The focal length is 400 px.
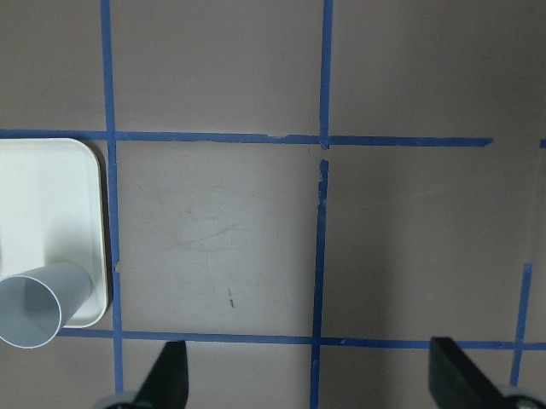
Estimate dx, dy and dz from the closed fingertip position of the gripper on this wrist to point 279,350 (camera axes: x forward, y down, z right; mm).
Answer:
(320, 118, -8)

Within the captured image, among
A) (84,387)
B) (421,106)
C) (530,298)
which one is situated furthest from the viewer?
(84,387)

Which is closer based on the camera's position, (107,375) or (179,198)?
(179,198)

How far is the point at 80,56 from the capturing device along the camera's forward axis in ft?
1.424

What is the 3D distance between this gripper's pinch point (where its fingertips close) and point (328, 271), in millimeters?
309

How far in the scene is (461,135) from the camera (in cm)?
43.7

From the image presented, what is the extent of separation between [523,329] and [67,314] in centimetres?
51.3

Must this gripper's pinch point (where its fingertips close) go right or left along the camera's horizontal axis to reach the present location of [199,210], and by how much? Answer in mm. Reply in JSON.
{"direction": "left", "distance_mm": 100}

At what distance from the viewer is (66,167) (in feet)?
1.476

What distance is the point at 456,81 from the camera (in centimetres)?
42.9

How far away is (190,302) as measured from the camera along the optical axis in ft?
1.557

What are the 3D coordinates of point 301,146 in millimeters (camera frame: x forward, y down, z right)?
(443, -66, 29)

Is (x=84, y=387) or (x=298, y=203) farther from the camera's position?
(x=84, y=387)

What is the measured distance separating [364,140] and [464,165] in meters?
0.115

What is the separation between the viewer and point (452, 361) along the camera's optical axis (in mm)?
126

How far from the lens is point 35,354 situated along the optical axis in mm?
490

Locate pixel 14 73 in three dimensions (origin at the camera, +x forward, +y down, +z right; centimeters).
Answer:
(43.9, -14.8, -29.0)

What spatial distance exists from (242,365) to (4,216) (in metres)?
0.333

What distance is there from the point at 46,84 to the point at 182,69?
0.504 feet

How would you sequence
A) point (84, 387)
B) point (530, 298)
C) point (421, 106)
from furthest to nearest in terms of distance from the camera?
point (84, 387), point (530, 298), point (421, 106)

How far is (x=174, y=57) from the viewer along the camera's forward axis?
0.432 m

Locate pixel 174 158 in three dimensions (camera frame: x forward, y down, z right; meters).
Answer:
(0.449, -0.055, -0.114)

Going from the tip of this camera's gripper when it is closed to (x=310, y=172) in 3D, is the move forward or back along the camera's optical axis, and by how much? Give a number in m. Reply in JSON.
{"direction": "forward", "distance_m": 0.287}

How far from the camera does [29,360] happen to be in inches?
19.33

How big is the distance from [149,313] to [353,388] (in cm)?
26.5

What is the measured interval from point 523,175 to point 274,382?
379 mm
